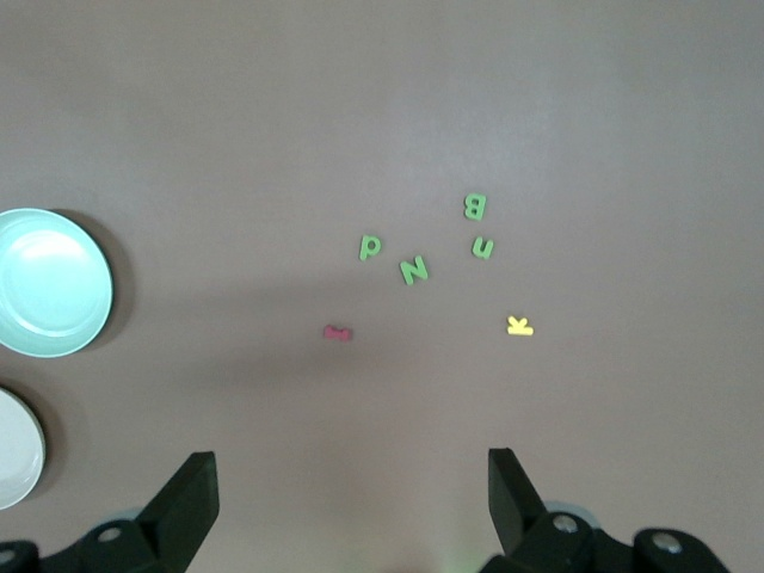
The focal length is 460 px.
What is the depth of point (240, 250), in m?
0.595
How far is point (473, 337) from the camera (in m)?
0.605
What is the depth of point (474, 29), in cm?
54.1
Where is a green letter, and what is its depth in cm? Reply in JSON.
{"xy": [410, 271], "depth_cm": 58.9}
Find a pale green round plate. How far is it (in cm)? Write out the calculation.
Location: (56, 291)
Edge pixels: (56, 214), (56, 356)
Size in pixels = 356 − 214 = 142 px
Real size ≈ 18.6 cm
Distance from the camera = focal length × real size ÷ size in pixels = 460 × 18.6 ÷ 142 = 60.3 cm
